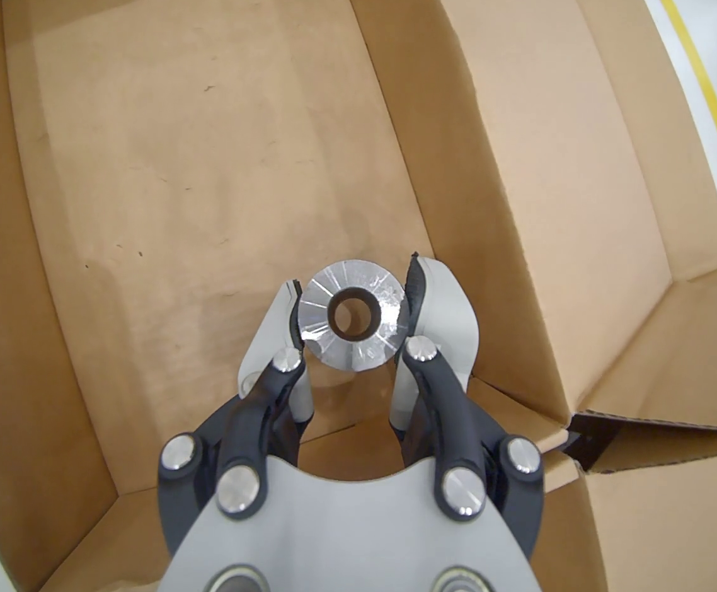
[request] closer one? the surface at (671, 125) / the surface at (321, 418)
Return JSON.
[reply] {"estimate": "surface at (321, 418)"}
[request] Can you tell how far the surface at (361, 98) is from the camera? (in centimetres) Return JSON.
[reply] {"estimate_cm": 16.5}
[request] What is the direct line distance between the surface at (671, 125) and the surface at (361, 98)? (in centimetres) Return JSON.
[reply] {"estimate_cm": 25.5}
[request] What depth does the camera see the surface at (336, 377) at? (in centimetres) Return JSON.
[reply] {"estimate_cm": 16.7}
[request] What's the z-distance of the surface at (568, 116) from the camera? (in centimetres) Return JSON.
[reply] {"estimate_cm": 13.8}
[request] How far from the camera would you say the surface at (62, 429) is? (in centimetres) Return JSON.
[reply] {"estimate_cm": 13.7}
